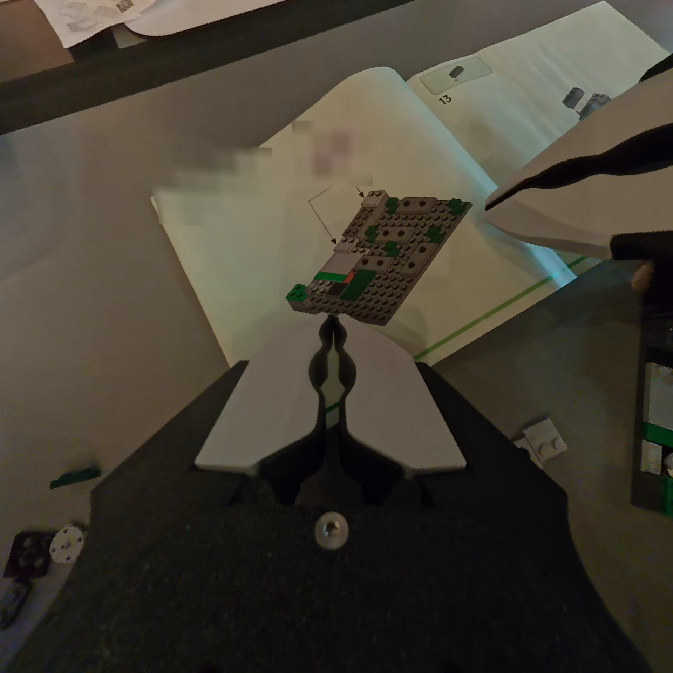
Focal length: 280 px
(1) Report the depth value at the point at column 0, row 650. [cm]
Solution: The point at column 0, row 650 sits about 11.8 cm away.
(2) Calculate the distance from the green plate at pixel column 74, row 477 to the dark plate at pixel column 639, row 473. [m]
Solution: They're about 0.269 m apart.
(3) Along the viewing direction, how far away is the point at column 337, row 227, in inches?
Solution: It's about 6.6 in away.
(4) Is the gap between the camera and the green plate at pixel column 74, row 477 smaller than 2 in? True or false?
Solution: false
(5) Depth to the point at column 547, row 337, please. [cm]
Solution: Roughly 15.8 cm.
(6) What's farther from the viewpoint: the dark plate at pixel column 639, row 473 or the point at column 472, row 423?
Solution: Probably the dark plate at pixel column 639, row 473.
